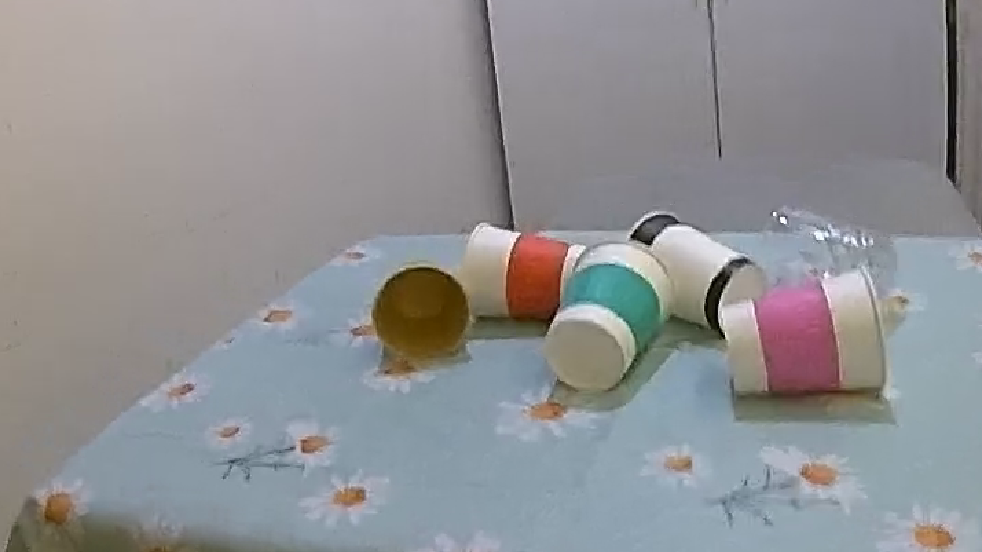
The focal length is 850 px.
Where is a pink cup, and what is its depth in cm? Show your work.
Location: (806, 336)
Edge pixels: (728, 354), (885, 328)
Size in pixels = √((885 − 728)² + (354 − 328)²) = 159 px
Physical size ≈ 9.3 cm
Distance from the camera = focal length × physical size / size in pixels = 850 × 9.3 / 159 = 49.7 cm
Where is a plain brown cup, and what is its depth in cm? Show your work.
Location: (421, 309)
Edge pixels: (375, 298), (467, 331)
Size in pixels = √((467 − 375)² + (331 − 298)²) = 98 px
Physical size ≈ 7.1 cm
Distance from the camera = focal length × physical size / size in pixels = 850 × 7.1 / 98 = 61.6 cm
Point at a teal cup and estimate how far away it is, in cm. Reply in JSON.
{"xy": [607, 315], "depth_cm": 51.6}
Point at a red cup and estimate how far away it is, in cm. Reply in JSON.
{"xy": [527, 274], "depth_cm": 61.3}
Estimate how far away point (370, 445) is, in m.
0.498
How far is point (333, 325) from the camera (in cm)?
68.1
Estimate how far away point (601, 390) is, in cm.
53.4
